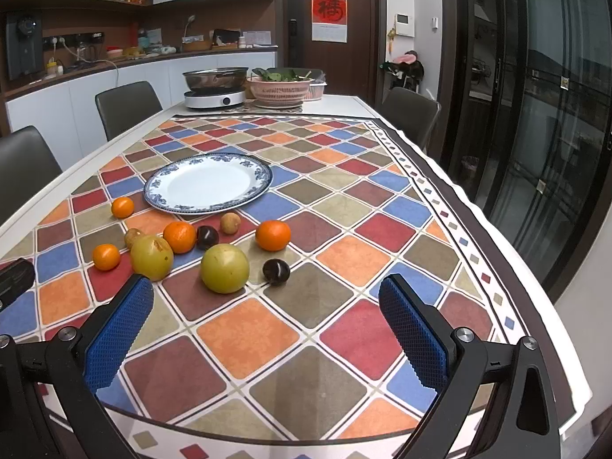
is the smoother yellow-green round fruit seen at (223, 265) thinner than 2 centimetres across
No
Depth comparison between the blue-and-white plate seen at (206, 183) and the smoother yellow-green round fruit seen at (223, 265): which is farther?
The blue-and-white plate
